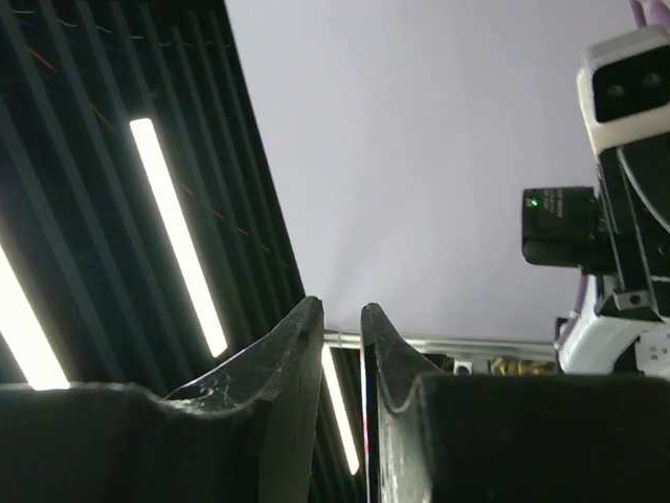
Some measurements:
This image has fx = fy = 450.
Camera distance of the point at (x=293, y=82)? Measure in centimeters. Approximately 84.7 cm.
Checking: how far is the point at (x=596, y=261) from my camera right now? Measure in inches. Approximately 13.2 in.
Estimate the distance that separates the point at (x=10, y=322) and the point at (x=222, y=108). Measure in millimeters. Approximately 1512 mm.
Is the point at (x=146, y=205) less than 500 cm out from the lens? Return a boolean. True
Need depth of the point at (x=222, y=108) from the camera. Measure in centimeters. Approximately 256.4 cm.
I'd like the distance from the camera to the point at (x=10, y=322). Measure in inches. Approximately 62.1 in.
